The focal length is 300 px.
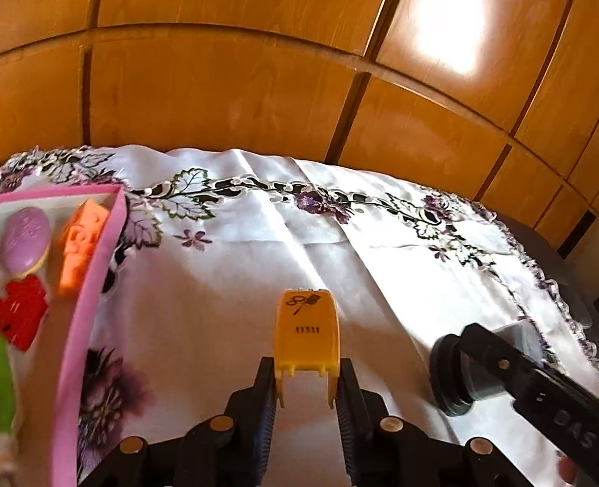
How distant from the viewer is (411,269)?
27.3 cm

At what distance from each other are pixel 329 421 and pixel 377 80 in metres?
0.439

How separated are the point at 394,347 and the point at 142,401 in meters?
0.159

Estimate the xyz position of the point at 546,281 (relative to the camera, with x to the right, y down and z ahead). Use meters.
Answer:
(0.428, 0.046, 0.387)

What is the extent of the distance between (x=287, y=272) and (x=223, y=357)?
0.268 ft

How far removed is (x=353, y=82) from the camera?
1.280 feet

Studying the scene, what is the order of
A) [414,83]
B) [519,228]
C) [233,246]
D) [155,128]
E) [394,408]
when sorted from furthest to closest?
[519,228], [414,83], [155,128], [233,246], [394,408]

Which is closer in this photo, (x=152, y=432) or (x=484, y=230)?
(x=152, y=432)

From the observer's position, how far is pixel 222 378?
138mm

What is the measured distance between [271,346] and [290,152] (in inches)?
13.58

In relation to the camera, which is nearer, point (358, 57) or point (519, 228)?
point (358, 57)

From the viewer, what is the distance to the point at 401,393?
0.159m

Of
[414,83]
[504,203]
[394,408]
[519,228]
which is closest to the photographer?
[394,408]

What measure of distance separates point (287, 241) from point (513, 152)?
61.4 centimetres

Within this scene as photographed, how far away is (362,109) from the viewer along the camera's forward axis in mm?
422

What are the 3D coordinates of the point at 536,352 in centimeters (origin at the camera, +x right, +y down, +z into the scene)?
(14.8, 6.1, 13.4)

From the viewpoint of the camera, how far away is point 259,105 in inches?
15.11

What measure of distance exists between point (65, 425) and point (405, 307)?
23.5 cm

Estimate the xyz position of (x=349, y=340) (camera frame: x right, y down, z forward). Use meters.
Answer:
(0.032, 0.061, 0.182)

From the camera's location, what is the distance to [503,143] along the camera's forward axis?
515mm

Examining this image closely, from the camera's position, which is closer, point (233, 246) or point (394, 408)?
point (394, 408)

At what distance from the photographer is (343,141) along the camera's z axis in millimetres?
455

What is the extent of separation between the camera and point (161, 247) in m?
0.194
